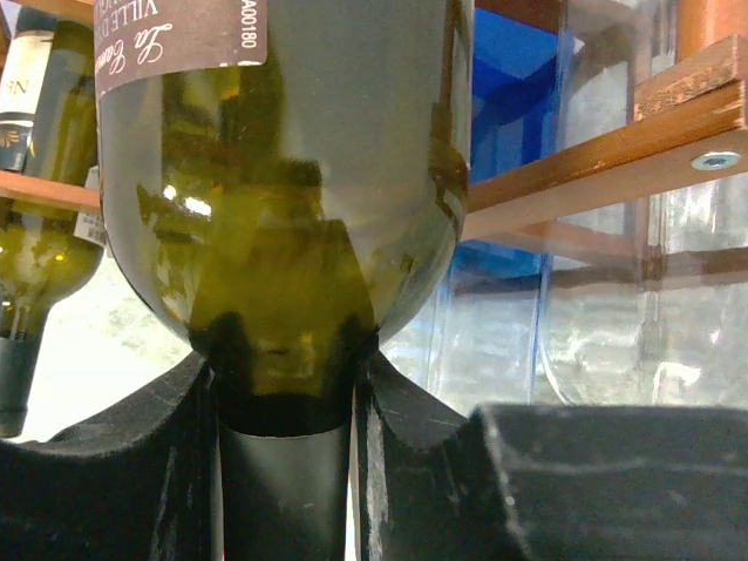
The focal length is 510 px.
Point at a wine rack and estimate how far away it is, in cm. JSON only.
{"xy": [721, 105], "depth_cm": 9.0}
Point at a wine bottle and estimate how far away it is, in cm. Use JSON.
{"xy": [283, 105], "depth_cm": 8.9}
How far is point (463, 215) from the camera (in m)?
0.119
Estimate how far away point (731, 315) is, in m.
0.212
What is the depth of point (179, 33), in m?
0.091
